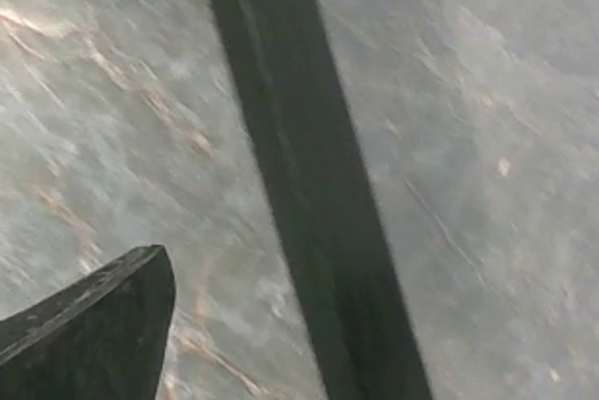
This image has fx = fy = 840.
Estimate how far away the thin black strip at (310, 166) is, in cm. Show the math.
Actual size ≈ 3.4 cm
Opposite edges: (263, 180), (358, 153)
Size in pixels = √((358 − 263)² + (180 − 153)²) = 99 px
Distance = focal length × actual size / size in pixels = 840 × 3.4 / 99 = 28.8 cm
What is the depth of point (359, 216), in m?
0.30
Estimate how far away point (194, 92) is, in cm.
28.4
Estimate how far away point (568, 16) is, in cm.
32.3
